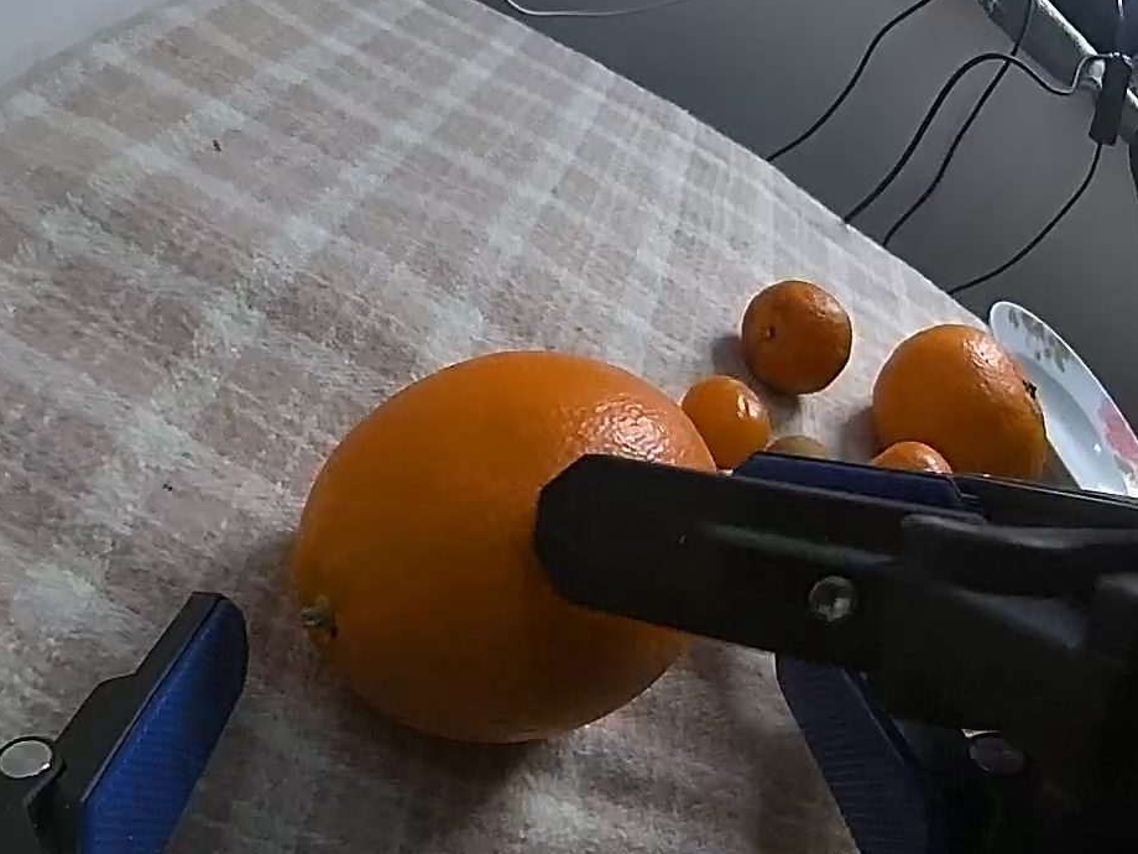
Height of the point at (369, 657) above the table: 1.1 inches.
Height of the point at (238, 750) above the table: 0.0 inches.
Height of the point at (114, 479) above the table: 0.0 inches.
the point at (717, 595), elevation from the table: 2.8 inches.
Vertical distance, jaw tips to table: 0.8 inches.
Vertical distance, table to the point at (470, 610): 1.7 inches.
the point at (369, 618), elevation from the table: 1.3 inches.
